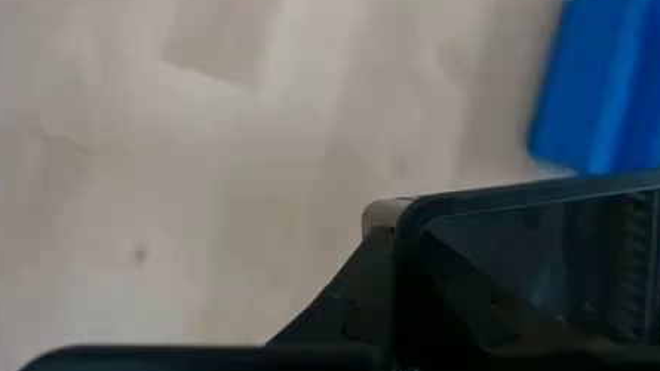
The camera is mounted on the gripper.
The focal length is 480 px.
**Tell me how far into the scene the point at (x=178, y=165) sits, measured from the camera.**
The point at (x=178, y=165) sits about 9.2 inches away.

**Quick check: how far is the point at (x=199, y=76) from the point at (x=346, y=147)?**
Roughly 3.5 inches in a straight line.

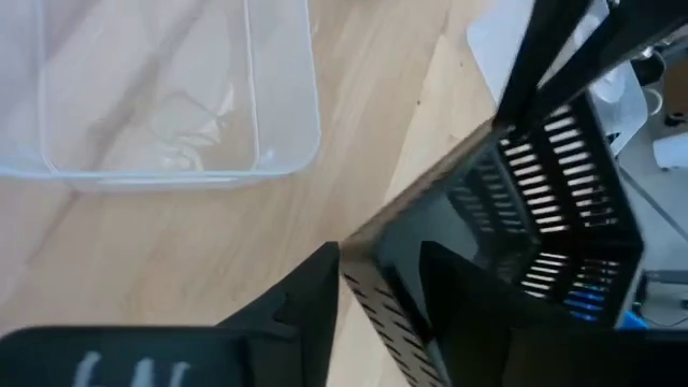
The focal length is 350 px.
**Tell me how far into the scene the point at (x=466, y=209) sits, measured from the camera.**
The point at (x=466, y=209) sits about 7.7 inches away.

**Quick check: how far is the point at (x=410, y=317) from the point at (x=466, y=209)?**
Roughly 4.3 inches in a straight line.

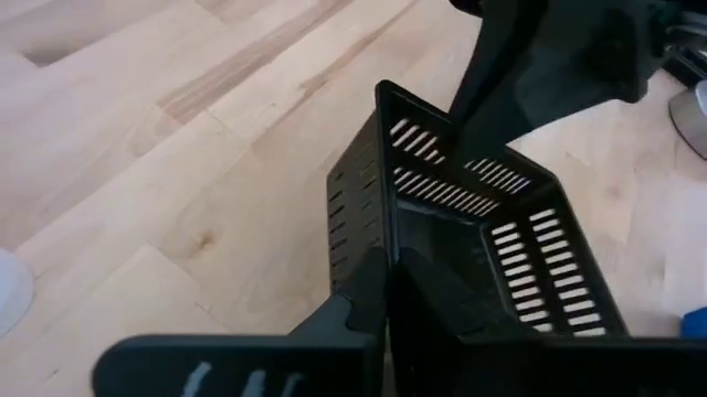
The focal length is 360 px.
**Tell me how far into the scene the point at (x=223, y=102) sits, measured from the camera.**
The point at (x=223, y=102) sits about 10.9 inches away.

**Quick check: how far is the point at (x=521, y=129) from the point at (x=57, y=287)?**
Roughly 9.9 inches in a straight line.

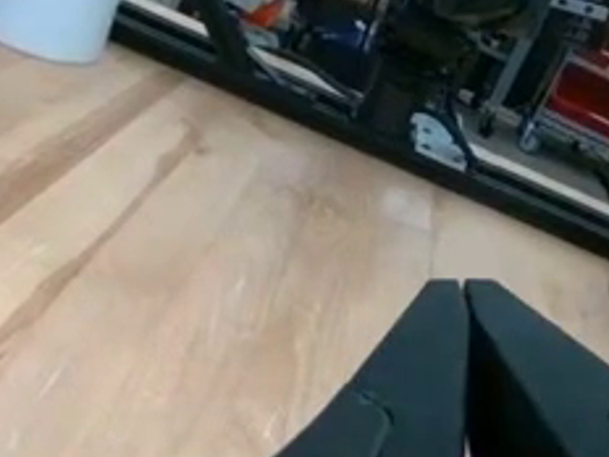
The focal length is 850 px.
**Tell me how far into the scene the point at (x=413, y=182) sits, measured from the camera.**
The point at (x=413, y=182) sits about 28.9 inches away.

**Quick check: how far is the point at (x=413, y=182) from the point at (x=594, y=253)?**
Roughly 7.0 inches in a straight line.

